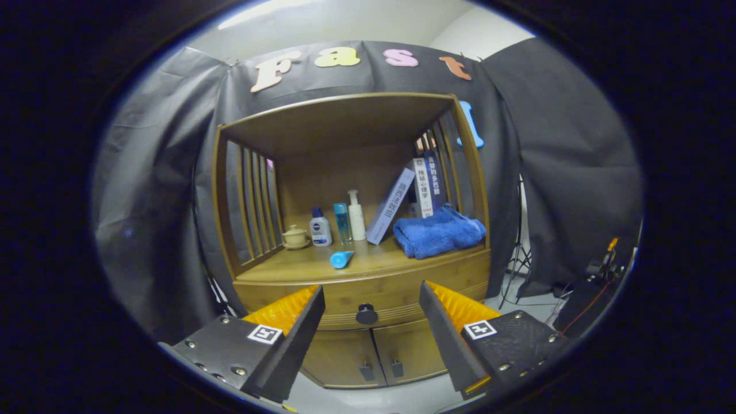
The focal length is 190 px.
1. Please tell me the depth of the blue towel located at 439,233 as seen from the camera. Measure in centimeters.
Around 34.7 centimeters
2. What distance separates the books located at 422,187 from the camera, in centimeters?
Around 52.2 centimeters
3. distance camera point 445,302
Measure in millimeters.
Around 110 millimeters
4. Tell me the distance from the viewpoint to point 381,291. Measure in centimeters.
Around 31.2 centimeters
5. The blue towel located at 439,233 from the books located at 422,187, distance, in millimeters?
Around 220 millimeters
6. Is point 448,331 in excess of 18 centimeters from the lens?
No
